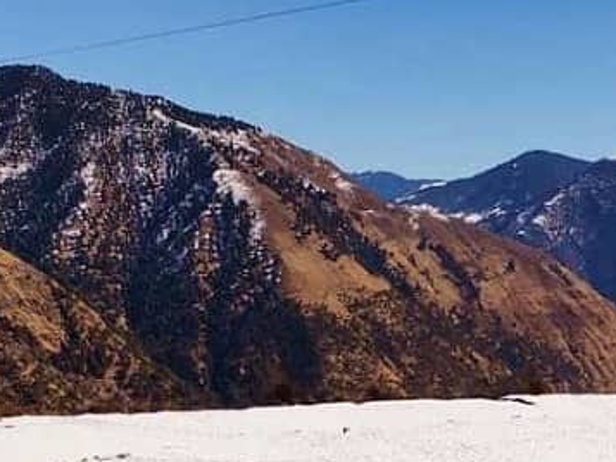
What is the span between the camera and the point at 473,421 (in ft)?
137

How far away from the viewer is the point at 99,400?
78129mm

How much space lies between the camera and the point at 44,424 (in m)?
42.1

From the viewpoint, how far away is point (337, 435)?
130 ft

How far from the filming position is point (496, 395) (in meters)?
53.7

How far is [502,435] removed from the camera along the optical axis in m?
39.4

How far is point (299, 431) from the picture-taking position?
133ft

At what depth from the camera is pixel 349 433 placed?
1566 inches

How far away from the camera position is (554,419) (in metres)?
42.7
